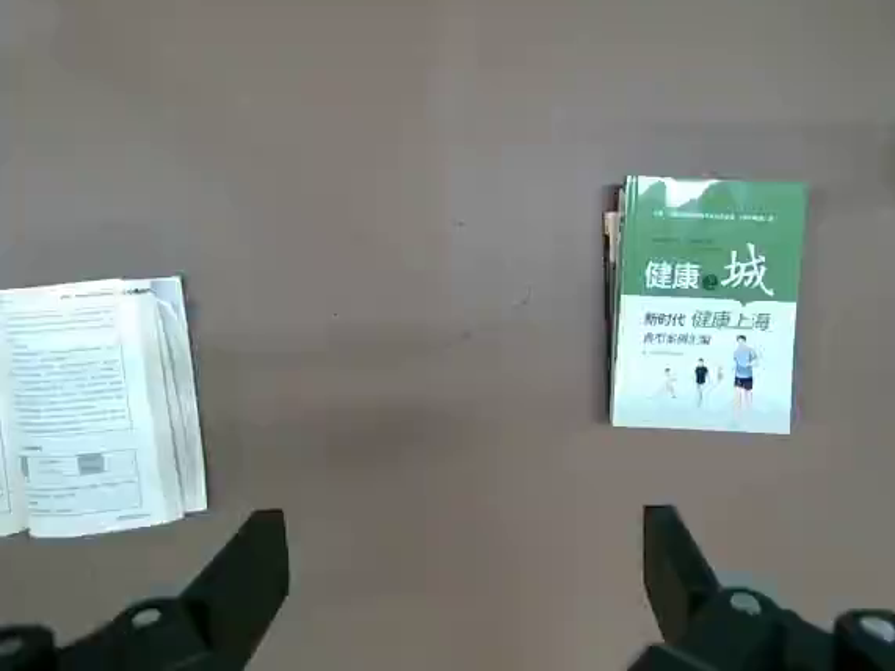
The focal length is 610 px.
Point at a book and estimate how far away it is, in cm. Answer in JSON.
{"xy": [102, 455], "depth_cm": 57.4}
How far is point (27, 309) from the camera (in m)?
0.566
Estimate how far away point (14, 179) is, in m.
0.593
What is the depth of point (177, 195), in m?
0.598
